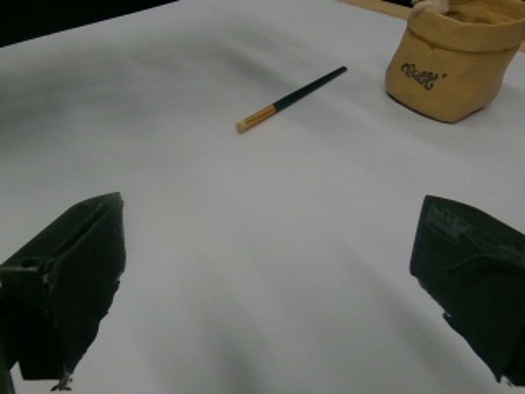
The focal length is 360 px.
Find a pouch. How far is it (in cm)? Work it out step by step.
Pixel: (460, 56)
Edges: (404, 32), (505, 70)
Size in pixels = √((505 - 404)² + (70 - 32)²) = 108 px
Physical size ≈ 7.7 cm
Distance from the camera = focal length × physical size / size in pixels = 360 × 7.7 / 108 = 25.7 cm
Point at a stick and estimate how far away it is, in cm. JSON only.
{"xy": [291, 99], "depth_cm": 32.4}
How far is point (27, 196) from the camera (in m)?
0.27
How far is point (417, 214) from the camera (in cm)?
22.0
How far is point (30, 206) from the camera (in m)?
0.26
